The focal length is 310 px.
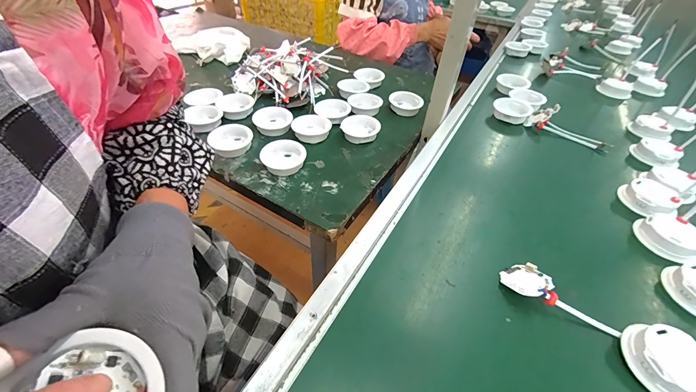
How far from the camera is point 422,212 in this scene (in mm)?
637

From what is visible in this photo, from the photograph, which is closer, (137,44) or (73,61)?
(73,61)

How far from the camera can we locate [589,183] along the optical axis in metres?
0.51

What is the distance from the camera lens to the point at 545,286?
331 mm

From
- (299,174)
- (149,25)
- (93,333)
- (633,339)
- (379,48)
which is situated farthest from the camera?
(379,48)

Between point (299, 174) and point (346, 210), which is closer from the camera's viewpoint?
point (346, 210)

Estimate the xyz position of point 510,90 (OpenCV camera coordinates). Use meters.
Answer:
(0.370, -0.241, 0.696)

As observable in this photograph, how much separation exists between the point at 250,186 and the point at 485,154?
410 mm

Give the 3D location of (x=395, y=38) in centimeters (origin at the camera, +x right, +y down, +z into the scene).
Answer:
(14.6, -48.7, 94.6)

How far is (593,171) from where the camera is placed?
0.54m

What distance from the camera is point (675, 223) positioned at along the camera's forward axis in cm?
42.0

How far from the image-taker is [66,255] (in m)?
0.19

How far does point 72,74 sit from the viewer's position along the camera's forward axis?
18.5 cm

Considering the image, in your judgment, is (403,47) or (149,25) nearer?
(149,25)

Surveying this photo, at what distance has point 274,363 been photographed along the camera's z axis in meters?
0.27

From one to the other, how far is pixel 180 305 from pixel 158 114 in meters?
0.20

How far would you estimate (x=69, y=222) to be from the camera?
188 mm

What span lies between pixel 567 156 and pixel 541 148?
0.144 ft

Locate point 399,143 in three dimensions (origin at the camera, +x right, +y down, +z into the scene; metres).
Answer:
(0.099, -0.102, 0.591)

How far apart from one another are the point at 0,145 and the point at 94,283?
83 mm

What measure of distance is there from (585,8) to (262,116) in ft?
6.88

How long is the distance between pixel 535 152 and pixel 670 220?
21.2cm

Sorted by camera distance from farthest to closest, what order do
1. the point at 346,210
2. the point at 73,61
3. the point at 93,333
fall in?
the point at 346,210 → the point at 73,61 → the point at 93,333
